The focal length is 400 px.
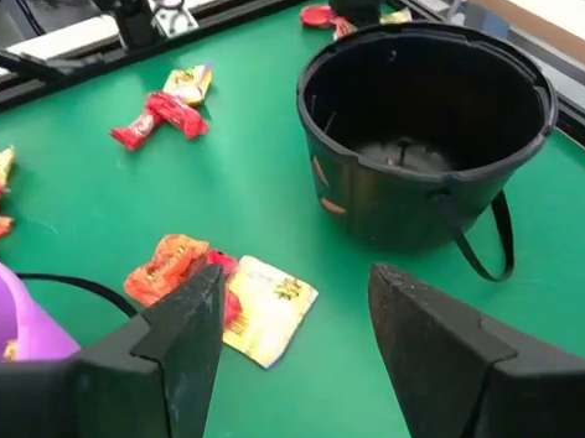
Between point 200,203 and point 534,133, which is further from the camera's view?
point 200,203

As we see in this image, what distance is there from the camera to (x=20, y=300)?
0.22 m

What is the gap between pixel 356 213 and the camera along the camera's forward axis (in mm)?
320

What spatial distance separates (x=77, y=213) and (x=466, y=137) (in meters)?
0.41

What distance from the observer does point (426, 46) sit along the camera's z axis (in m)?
0.36

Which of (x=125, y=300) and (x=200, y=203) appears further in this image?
(x=200, y=203)

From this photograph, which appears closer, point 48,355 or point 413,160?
point 48,355

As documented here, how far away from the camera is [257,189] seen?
0.43m

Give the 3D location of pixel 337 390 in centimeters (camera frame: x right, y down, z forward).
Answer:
(3.4, 13.0, 30.9)

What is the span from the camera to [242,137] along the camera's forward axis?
18.70 inches

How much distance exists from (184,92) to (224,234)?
220 millimetres

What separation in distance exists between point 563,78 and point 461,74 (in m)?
0.23

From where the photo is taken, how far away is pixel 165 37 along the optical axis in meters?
0.59

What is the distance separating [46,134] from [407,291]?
0.56 metres

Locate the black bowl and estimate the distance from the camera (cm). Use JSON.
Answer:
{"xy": [425, 120], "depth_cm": 40.5}

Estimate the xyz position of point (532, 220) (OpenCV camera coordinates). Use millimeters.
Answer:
(217, 2, 384)

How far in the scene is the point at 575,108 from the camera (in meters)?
0.44

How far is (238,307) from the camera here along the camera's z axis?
33.1cm
